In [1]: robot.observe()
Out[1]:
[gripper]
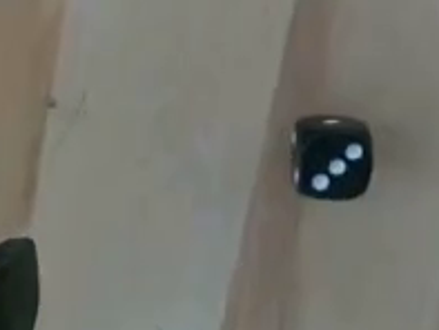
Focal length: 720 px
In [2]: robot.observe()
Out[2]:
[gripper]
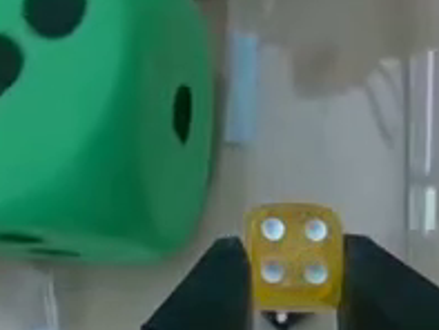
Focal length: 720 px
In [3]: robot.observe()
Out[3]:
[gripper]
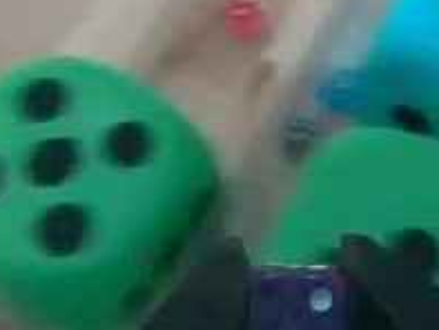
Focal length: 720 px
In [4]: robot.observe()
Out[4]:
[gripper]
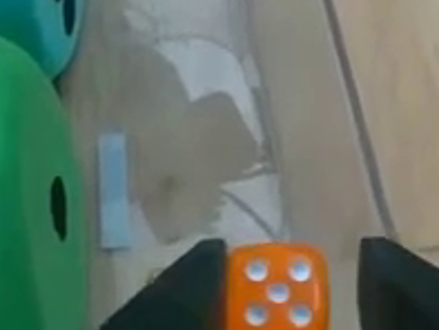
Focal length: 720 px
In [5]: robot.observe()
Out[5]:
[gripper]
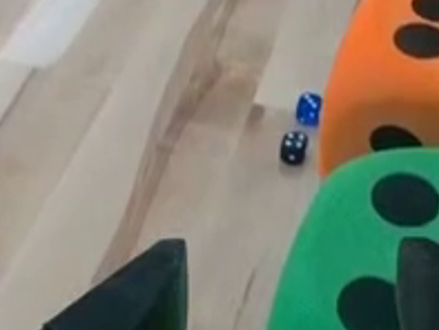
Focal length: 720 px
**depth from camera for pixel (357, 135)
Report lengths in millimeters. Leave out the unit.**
224

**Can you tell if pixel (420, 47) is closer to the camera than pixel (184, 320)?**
No.

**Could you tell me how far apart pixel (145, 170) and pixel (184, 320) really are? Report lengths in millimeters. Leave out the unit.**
309

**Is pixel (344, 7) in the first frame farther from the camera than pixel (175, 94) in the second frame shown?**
No.

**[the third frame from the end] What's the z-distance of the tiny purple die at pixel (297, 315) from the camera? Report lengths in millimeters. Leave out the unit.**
97

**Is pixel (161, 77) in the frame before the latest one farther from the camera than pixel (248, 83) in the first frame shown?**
Yes.

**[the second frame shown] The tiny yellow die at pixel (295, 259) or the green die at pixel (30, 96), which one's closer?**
tiny yellow die

